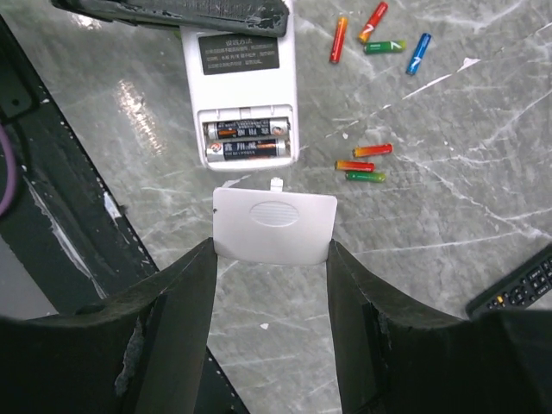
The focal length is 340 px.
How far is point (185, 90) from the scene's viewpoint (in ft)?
1.147

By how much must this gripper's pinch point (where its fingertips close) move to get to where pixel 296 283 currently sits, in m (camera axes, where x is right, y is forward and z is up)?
(0.022, 0.257, -0.075)

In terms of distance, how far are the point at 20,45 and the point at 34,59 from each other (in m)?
0.017

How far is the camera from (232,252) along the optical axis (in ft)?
0.471

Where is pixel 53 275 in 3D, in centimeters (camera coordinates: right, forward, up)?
(-25.0, 36.7, -7.7)

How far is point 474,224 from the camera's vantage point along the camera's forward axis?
420 mm

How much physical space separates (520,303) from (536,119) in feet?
0.745

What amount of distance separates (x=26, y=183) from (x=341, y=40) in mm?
356

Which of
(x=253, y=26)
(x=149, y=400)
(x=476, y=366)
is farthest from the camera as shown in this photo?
(x=253, y=26)

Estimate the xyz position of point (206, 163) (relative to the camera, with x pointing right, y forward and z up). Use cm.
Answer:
(-4.0, 18.1, 2.2)

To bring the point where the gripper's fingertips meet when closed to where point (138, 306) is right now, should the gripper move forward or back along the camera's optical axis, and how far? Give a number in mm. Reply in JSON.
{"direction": "back", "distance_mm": 73}

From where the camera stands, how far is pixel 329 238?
138mm

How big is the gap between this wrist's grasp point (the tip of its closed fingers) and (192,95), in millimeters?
84

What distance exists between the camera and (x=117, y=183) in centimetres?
36.0

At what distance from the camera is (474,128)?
39.4cm

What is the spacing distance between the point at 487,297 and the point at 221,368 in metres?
0.344

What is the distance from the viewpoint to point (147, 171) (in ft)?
1.185

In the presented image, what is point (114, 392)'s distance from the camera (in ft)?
0.204

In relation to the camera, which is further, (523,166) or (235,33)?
(523,166)

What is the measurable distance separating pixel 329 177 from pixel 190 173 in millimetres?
154

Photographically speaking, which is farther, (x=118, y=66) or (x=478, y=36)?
(x=478, y=36)

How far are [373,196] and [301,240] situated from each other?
0.908 ft

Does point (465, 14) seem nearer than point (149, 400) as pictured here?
No

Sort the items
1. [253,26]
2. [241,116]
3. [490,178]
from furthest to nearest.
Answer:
[490,178], [241,116], [253,26]

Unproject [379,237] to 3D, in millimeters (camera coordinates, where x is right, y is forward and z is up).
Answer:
(116, 407, -39)

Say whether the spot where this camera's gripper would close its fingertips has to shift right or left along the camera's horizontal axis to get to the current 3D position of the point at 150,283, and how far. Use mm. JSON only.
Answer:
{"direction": "left", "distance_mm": 32}

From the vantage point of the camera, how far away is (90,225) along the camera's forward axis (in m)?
0.363
